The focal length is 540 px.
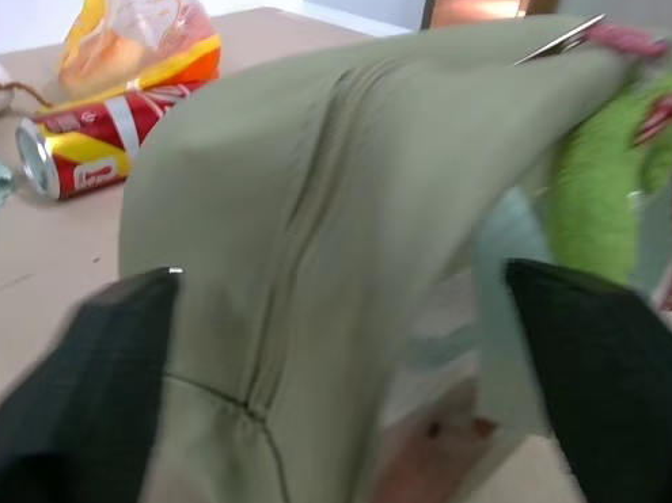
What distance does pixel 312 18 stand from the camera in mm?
844

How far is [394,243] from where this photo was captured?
95 millimetres

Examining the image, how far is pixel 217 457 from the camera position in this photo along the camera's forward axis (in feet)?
0.410

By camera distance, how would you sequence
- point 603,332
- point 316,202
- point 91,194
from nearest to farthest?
point 603,332 < point 316,202 < point 91,194

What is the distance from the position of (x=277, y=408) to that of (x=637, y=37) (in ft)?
0.407

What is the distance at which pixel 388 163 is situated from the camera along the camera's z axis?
0.324 ft

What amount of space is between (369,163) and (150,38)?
0.381 meters

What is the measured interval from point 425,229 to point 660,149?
7.8 cm

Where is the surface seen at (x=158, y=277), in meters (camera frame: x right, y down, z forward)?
(-0.033, 0.005, 0.096)

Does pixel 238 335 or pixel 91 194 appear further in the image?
pixel 91 194

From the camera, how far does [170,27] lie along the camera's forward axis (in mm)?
419

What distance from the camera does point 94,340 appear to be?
0.068 m

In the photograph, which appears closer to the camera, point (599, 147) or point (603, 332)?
point (603, 332)

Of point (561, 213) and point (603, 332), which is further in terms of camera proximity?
point (561, 213)

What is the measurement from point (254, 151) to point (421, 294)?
46 mm

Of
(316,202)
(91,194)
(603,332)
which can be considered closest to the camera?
(603,332)

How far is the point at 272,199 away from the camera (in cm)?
11.0

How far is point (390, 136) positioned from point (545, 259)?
4.1 centimetres

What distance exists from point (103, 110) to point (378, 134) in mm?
312

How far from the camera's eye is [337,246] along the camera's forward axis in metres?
0.103

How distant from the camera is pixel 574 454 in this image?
0.082 metres

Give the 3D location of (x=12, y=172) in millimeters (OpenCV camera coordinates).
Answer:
(-233, -57, 369)

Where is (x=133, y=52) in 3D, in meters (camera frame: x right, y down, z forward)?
(-0.159, -0.158, 0.410)
